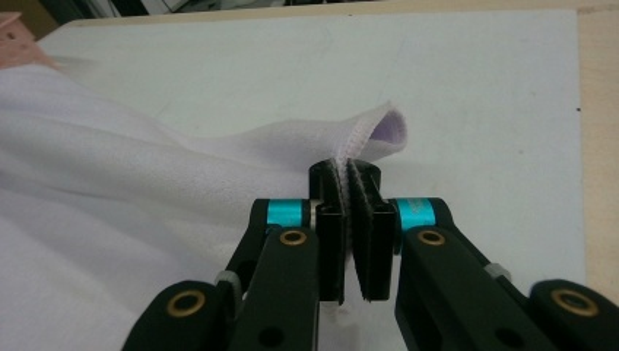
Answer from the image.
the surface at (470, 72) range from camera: 9.2 inches
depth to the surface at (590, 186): 6.4 inches
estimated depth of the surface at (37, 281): 8.2 inches
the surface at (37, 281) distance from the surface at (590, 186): 13.2 inches
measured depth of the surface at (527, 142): 7.3 inches
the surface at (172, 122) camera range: 11.4 inches
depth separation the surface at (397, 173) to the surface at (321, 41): 4.9 inches
